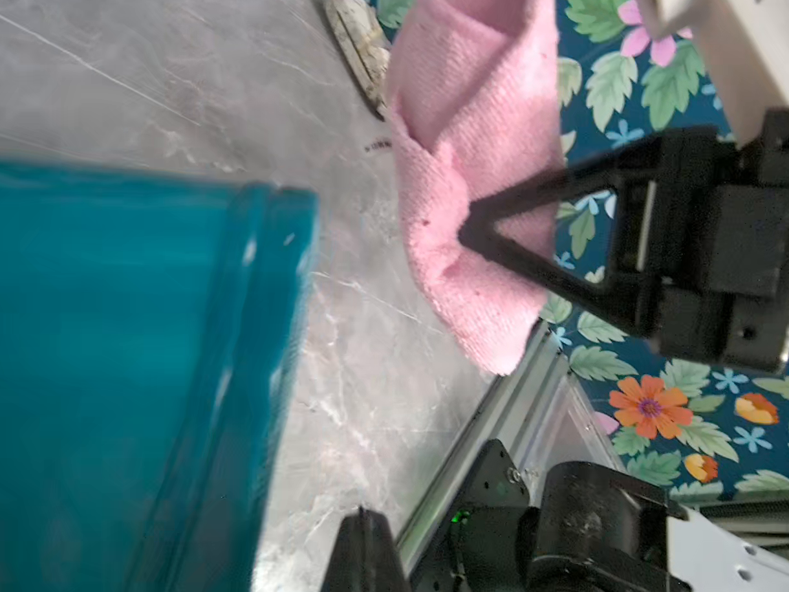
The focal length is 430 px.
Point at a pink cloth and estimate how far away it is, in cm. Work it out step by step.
Position in the image: (476, 102)
Endpoints: (392, 149), (560, 142)
Apparent span = √((560 − 392)² + (149 − 142)²) = 168 px
Actual span ≈ 7.0 cm
Depth = focal length × actual span ÷ apparent span = 430 × 7.0 ÷ 168 = 17.9 cm
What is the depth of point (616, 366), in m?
0.574
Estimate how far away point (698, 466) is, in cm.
56.7
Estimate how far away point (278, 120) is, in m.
0.377
